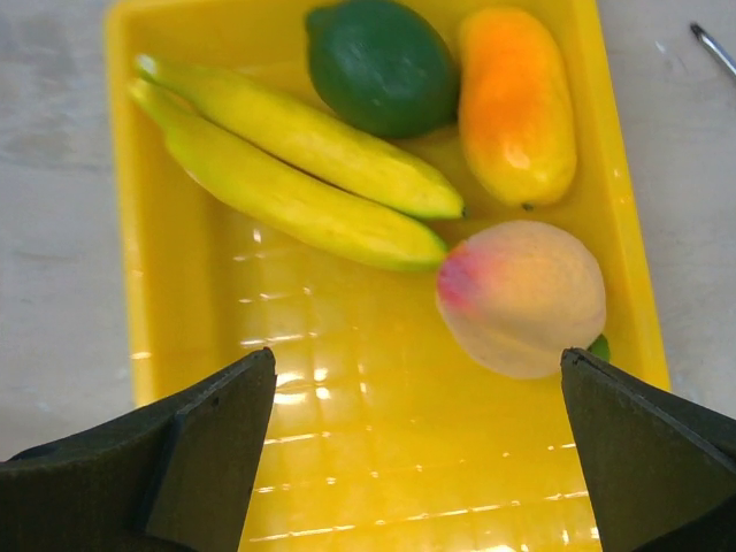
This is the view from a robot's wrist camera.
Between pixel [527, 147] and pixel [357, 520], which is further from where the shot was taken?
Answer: pixel [357, 520]
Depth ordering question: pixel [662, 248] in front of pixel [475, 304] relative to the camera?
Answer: nope
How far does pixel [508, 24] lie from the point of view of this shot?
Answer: Around 25.2 cm.
